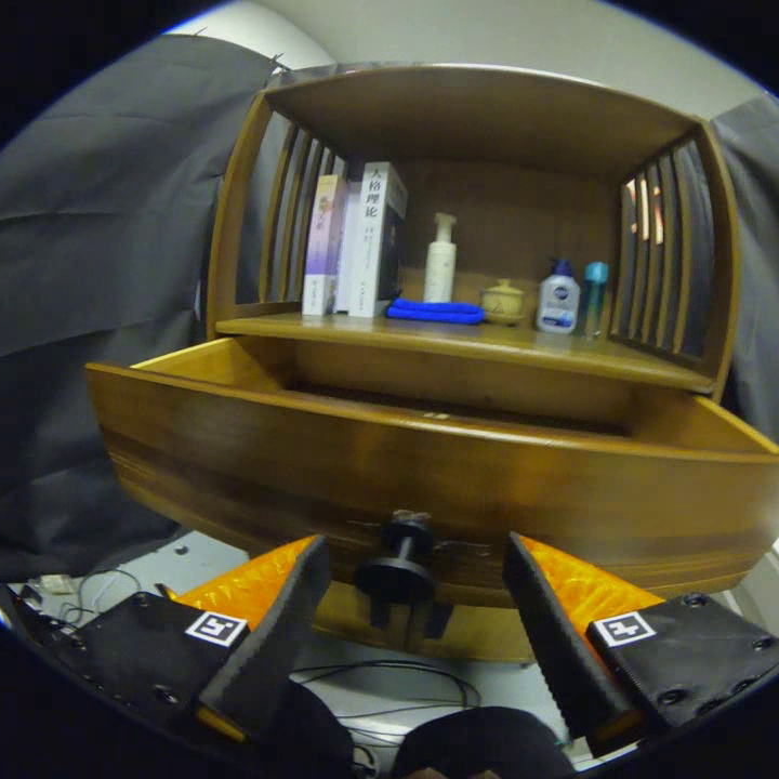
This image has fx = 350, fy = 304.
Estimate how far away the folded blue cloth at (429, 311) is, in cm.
48.9
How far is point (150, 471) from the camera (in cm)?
18.1
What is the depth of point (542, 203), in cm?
53.2
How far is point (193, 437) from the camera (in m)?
0.16
